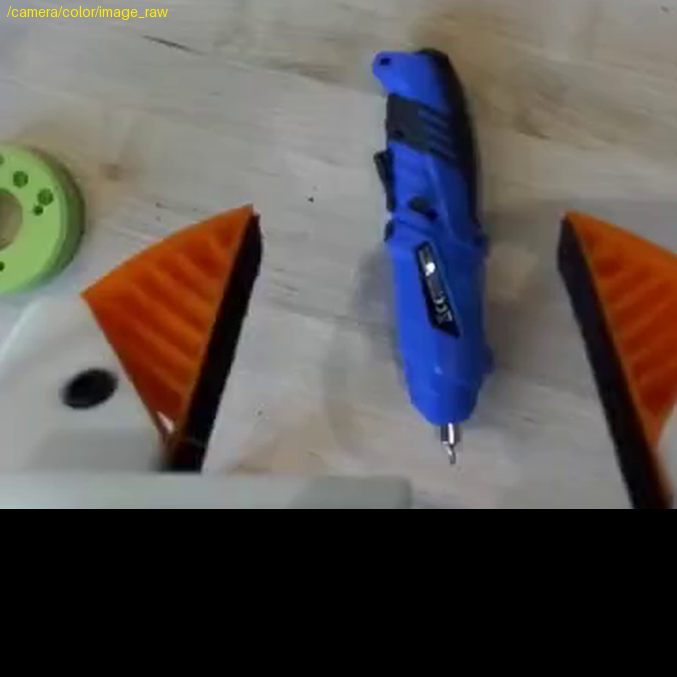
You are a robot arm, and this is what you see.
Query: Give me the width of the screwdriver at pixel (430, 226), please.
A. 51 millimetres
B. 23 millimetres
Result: A. 51 millimetres
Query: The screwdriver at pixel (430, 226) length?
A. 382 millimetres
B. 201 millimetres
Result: B. 201 millimetres
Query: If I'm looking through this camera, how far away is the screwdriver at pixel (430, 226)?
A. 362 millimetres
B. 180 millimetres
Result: A. 362 millimetres
